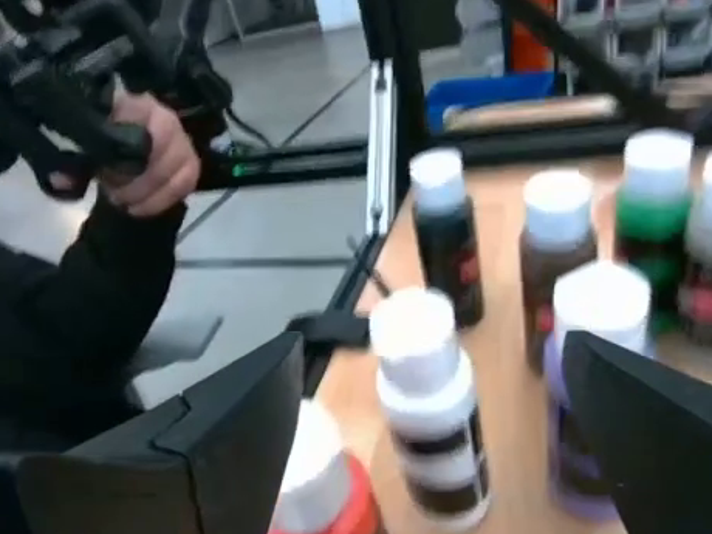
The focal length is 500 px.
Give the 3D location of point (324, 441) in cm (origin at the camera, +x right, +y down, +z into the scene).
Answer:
(-0.8, 4.4, 12.6)

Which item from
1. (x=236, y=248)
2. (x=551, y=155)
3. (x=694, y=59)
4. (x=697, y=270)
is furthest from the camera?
(x=236, y=248)

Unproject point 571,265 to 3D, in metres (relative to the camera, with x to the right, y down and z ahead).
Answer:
(0.092, -0.001, 0.207)

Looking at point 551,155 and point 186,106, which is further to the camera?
point 186,106

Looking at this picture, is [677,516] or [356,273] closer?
[677,516]

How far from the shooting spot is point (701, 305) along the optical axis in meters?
0.210

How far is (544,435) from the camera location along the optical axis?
0.725ft

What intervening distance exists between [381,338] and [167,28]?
482 mm

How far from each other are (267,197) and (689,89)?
2322 millimetres

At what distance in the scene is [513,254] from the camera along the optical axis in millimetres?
341

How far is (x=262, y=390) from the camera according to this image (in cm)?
8.1

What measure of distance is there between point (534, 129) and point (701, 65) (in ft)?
5.355

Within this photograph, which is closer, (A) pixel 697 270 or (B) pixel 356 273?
(A) pixel 697 270

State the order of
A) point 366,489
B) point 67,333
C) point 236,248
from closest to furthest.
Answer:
point 366,489
point 67,333
point 236,248

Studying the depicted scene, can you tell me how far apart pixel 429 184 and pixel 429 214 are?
0.053 ft

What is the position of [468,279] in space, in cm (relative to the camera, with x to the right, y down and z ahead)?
(6.2, 0.7, 27.3)

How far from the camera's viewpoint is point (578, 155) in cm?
43.2

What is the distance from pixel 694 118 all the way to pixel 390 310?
375mm

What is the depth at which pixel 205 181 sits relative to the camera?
58.3 centimetres

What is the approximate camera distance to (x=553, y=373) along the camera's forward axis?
16.0 cm

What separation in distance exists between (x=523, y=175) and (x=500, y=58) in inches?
83.82

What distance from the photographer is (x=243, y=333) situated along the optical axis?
5.738 ft

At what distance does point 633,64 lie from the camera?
1.713 meters
